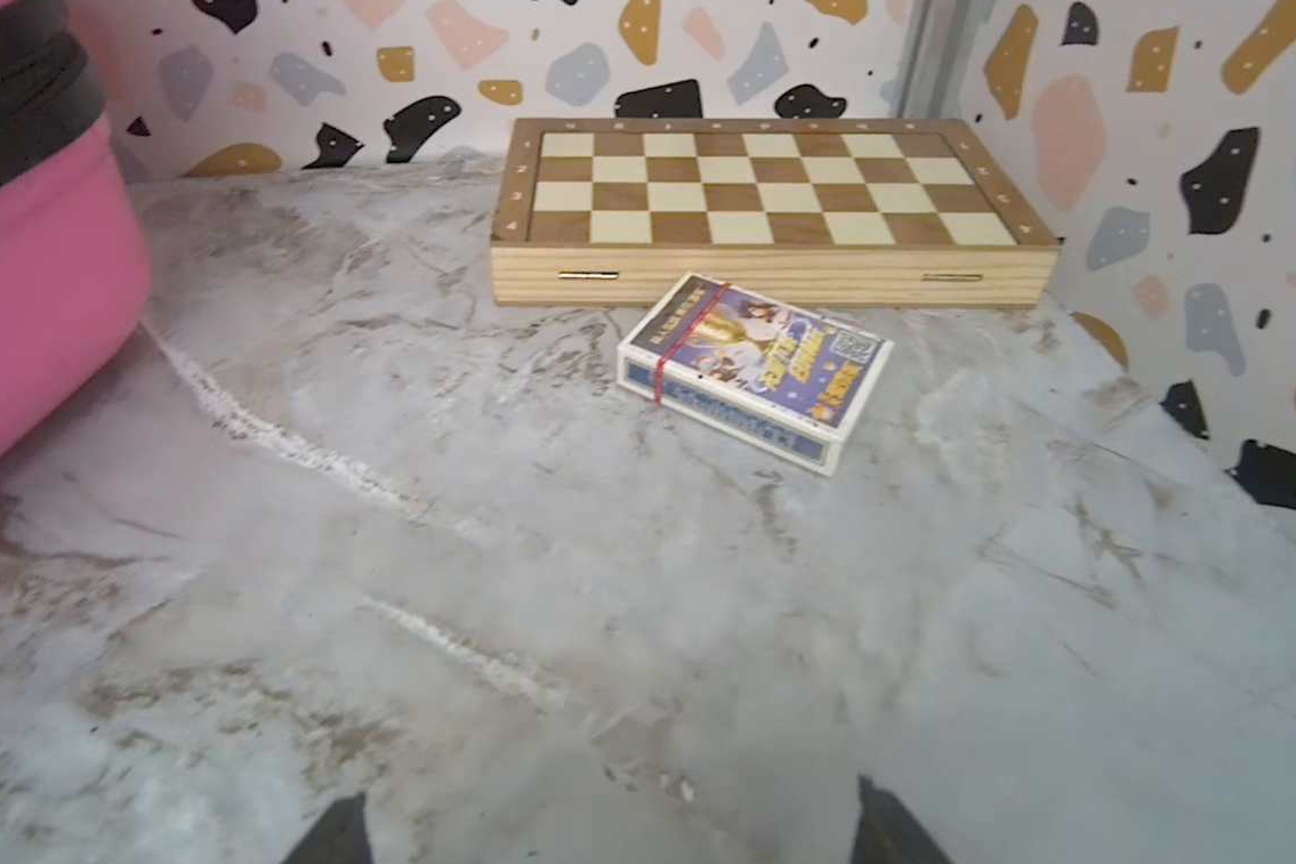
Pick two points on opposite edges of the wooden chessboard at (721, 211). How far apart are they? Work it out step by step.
True span ≈ 23.8 cm
Endpoints: (497, 211), (1036, 213)
Span in the image = sqrt((1036 - 497)^2 + (213 - 211)^2) = 539 px
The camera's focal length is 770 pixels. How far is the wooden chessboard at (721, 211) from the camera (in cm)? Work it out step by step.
Distance = focal length * true span / span in the image = 770 * 23.8 / 539 = 34.0 cm
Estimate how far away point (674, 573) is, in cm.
23.8
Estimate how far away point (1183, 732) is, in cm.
20.4
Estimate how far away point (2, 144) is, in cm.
22.3
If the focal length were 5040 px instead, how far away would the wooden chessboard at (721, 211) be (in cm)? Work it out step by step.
Distance = focal length * true span / span in the image = 5040 * 23.8 / 539 = 222.5 cm
